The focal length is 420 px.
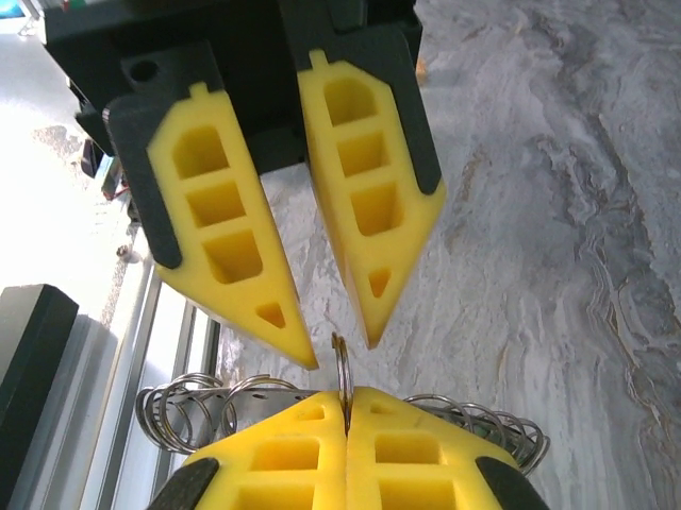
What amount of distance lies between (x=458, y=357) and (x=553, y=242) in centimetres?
12.0

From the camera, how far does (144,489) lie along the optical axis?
22.9 centimetres

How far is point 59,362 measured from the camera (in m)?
0.270

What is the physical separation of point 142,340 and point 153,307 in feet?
0.083

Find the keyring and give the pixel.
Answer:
(342, 371)

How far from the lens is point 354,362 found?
263 mm

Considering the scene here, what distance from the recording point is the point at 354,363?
0.861 feet

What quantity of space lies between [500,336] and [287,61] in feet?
0.724

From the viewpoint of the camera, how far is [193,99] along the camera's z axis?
0.297 ft

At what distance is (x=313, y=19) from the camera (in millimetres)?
94

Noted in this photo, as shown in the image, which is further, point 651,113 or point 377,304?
point 651,113

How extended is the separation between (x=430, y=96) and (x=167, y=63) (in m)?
0.364

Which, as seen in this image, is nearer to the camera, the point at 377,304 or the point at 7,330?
the point at 377,304

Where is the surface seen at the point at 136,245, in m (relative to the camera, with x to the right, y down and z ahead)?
(-0.163, -0.008, 0.328)

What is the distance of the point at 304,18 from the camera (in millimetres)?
94

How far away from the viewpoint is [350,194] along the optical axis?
0.090m

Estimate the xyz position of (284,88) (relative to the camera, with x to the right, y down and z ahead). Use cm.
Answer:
(-1.7, -4.9, 12.1)

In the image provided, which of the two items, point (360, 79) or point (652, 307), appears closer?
point (360, 79)
